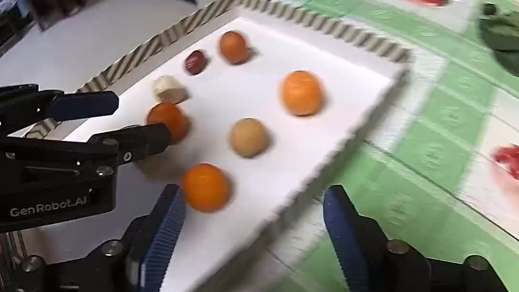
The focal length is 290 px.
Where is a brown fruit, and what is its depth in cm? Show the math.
Pixel: (232, 45)
Endpoints: (226, 32), (241, 62)
Size in the image = sqrt((241 - 226)^2 + (62 - 32)^2) = 34 px
Physical size: about 3.3 cm
Distance from the camera = focal length * physical size / size in the image = 290 * 3.3 / 34 = 28.1 cm
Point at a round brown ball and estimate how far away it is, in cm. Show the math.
Pixel: (248, 138)
Endpoints: (234, 123), (262, 151)
Size in the image = sqrt((262 - 234)^2 + (151 - 123)^2) = 40 px
Physical size: about 2.7 cm
Distance from the camera = focal length * physical size / size in the image = 290 * 2.7 / 40 = 19.6 cm
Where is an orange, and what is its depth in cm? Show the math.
Pixel: (206, 187)
Endpoints: (197, 164), (214, 210)
Size in the image = sqrt((214 - 197)^2 + (210 - 164)^2) = 49 px
Physical size: about 3.2 cm
Distance from the camera = focal length * physical size / size in the image = 290 * 3.2 / 49 = 18.9 cm
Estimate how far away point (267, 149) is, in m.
0.213
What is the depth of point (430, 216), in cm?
15.7
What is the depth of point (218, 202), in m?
0.178
